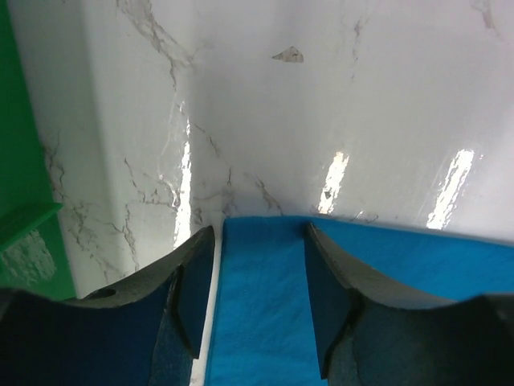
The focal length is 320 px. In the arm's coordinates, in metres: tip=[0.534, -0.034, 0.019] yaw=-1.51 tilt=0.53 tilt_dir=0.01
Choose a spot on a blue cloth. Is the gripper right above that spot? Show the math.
Blue cloth: pixel (263, 345)
Going straight down, the gripper lands at: (257, 231)
Gap right in the picture ≈ 0.002 m
Gap up in the picture ≈ -0.075 m
Picture right, in the arm's axes = (cos(yaw), sin(yaw)) = (cos(-1.51), sin(-1.51)) = (0.061, -0.998)
Picture up, in the arm's axes = (-sin(yaw), cos(yaw)) = (0.998, 0.061)
Move = gap right × picture right + gap up × picture up = 0.002 × (0.061, -0.998) + (-0.075) × (0.998, 0.061) = (-0.075, -0.007) m
Goal = tip + move = (0.534, -0.034) + (-0.075, -0.007) = (0.459, -0.041) m
Distance to move = √((-0.075)² + (-0.007)²) = 0.075 m
Lined up (within 0.02 m)? 0.075 ≥ 0.02, so no
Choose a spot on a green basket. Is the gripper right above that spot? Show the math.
Green basket: pixel (34, 265)
Going straight down, the gripper lands at: (257, 231)
Gap right in the picture ≈ -0.088 m
Gap up in the picture ≈ 0.000 m
Picture right, in the arm's axes = (cos(yaw), sin(yaw)) = (cos(-1.51), sin(-1.51)) = (0.061, -0.998)
Picture up, in the arm's axes = (-sin(yaw), cos(yaw)) = (0.998, 0.061)
Move = gap right × picture right + gap up × picture up = -0.088 × (0.061, -0.998) + 0.000 × (0.998, 0.061) = (-0.005, 0.088) m
Goal = tip + move = (0.534, -0.034) + (-0.005, 0.088) = (0.529, 0.054) m
Distance to move = √((-0.005)² + 0.088²) = 0.088 m
Lined up (within 0.02 m)? 0.088 ≥ 0.02, so no
